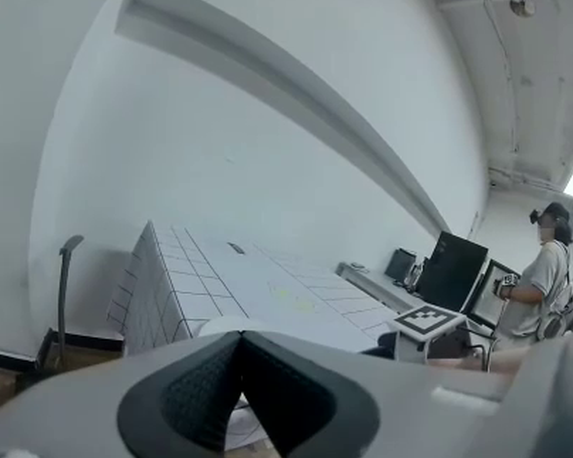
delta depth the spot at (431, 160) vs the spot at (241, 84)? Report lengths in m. 0.8
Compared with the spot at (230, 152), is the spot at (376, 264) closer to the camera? no
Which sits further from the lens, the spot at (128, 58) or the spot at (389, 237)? spot at (389, 237)
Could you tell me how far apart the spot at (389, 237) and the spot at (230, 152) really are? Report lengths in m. 1.3
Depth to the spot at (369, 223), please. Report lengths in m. 1.3
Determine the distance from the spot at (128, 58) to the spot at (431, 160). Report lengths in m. 1.8
